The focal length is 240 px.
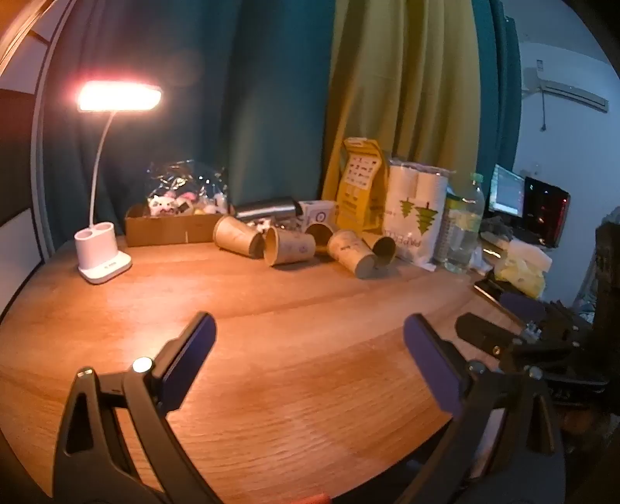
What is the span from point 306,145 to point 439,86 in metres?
0.57

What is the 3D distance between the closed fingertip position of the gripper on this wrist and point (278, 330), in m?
0.18

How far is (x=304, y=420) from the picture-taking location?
6.96 inches

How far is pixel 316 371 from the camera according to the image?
234 millimetres

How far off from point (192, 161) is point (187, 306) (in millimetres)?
370

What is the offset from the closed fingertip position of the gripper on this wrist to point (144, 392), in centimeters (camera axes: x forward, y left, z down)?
(-7.8, 5.2, 1.0)

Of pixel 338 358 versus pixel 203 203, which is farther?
pixel 203 203

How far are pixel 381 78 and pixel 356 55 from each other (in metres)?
0.12

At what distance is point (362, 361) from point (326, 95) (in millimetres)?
640

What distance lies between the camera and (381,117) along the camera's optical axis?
0.64 m

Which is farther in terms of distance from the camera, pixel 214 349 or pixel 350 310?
pixel 350 310

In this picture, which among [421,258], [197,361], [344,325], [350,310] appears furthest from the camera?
[421,258]

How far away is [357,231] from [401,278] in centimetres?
19.0

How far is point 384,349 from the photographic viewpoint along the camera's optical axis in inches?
10.66

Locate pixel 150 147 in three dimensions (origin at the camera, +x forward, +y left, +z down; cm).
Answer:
(42.8, 37.0, -24.3)

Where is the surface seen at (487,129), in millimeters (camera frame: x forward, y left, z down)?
(832, -909, -617)

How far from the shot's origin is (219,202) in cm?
54.0

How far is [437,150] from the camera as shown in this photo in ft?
2.56

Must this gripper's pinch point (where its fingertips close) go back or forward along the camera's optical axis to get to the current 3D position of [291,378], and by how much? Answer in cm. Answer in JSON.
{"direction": "forward", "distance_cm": 9.1}

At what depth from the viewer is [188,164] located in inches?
19.32

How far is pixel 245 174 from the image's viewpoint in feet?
1.81

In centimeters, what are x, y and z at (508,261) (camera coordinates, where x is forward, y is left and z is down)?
(37.4, -42.7, 2.2)

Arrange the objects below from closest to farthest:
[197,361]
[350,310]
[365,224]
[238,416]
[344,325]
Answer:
[197,361]
[238,416]
[344,325]
[350,310]
[365,224]

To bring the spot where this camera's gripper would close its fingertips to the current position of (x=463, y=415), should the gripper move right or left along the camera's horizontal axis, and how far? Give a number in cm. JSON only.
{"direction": "right", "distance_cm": 4.5}

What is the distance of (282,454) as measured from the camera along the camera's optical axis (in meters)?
0.14

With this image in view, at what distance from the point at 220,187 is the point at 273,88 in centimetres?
27.7

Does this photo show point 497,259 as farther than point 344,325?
Yes
